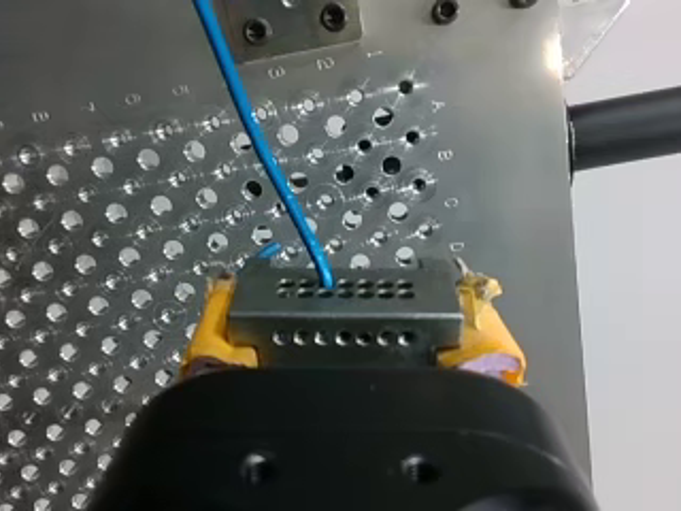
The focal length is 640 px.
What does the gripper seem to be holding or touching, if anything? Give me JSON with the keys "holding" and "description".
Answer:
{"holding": true, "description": "a dark grey metallic block with rows of small holes and a blue cable running through it"}
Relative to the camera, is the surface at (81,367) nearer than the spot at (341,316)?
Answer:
nope
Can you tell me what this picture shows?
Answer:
A gripper with yellow-covered fingers holds a dark grey block with rows of holes and a blue cable through it, in front of a metal plate full of holes.
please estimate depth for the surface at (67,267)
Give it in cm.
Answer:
28.5 cm
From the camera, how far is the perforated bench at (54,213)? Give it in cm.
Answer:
27.9 cm
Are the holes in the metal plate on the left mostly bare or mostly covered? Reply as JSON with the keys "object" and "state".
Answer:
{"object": "metal plate holes", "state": "mostly bare"}
